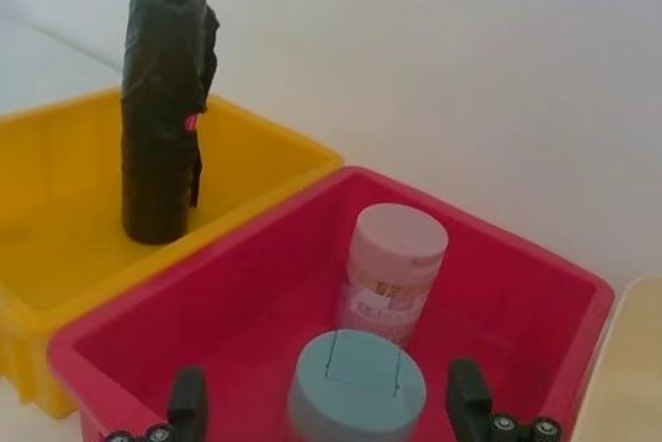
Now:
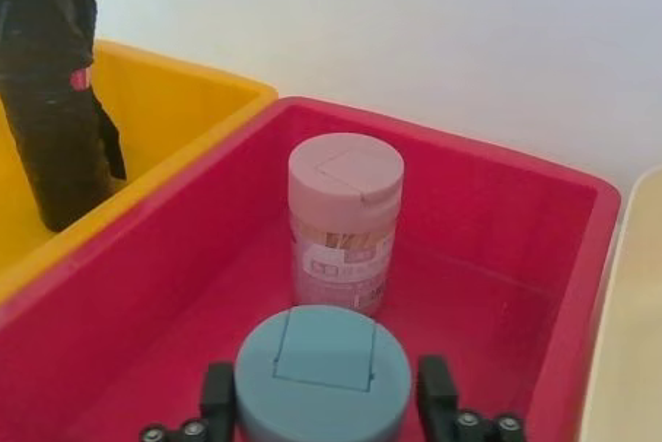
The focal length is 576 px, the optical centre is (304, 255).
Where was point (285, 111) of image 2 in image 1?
[349, 178]
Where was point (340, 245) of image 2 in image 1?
[387, 294]
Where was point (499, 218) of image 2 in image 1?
[513, 295]
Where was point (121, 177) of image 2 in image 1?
[194, 205]
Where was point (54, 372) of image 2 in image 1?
[147, 354]
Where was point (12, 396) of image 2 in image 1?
[117, 365]
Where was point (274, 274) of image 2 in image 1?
[317, 310]
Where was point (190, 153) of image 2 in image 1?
[273, 198]
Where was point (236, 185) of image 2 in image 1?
[303, 231]
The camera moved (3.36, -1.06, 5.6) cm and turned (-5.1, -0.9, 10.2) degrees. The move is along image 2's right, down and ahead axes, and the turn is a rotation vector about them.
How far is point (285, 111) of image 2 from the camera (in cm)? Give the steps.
Same point in image 1: (349, 178)
Lens distortion: small
Corrected for the turn = (349, 178) rotated by (5.1, 0.9, -10.2) degrees = (340, 117)
Disparity in x = 340 − 285 = 55 px
Pixels from centre = 340 − 304 = 36 px
Depth = (focal length × move right − pixels from centre × move ahead) / disparity = (576 × 3.36 − 36 × 5.6) / 55 = (1935.36 − 201.6) / 55 = 1733.76 / 55 = 31.5 cm
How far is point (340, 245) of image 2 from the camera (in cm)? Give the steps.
Same point in image 1: (387, 294)
Lens distortion: small
Corrected for the turn = (387, 294) rotated by (5.1, 0.9, -10.2) degrees = (397, 227)
Disparity in x = 397 − 340 = 57 px
Pixels from centre = 397 − 304 = 93 px
Depth = (focal length × move right − pixels from centre × move ahead) / disparity = (576 × 3.36 − 93 × 5.6) / 57 = (1935.36 − 520.8) / 57 = 1414.56 / 57 = 24.8 cm
